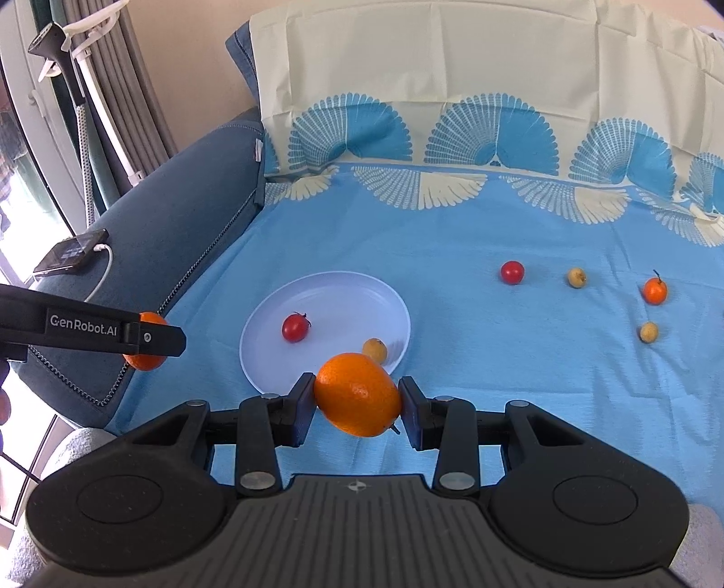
which one is more distant pixel (627, 342) or pixel (369, 35) -> pixel (369, 35)
Pixel (594, 369) and pixel (404, 207): which is further from the camera? -> pixel (404, 207)
Estimate how far from the lens pixel (339, 118) is. [millimetres] Roughly is fine. Just the number. -> 595
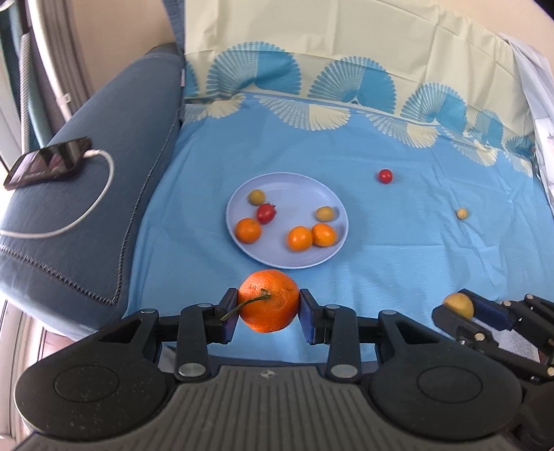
which one is more distant pixel (130, 192) or pixel (432, 205) -> pixel (432, 205)
Pixel (285, 349) and pixel (166, 188): which is further from the camera? -> pixel (166, 188)
Estimate how far from the lens pixel (218, 174) is. [millimetres] Roughly is fine. Just the number. -> 478
